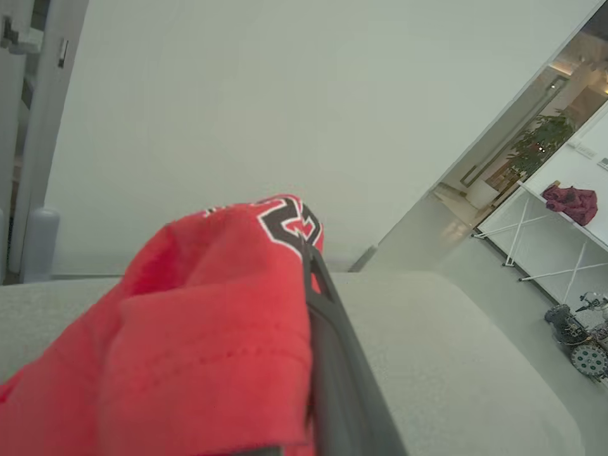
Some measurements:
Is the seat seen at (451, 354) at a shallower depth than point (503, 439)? no
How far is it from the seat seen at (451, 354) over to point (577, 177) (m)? 3.223 meters
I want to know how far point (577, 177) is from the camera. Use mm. 2836 millimeters
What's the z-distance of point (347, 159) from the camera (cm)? 73.8 centimeters
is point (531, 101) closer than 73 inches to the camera no
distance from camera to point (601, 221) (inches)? 105.2 inches
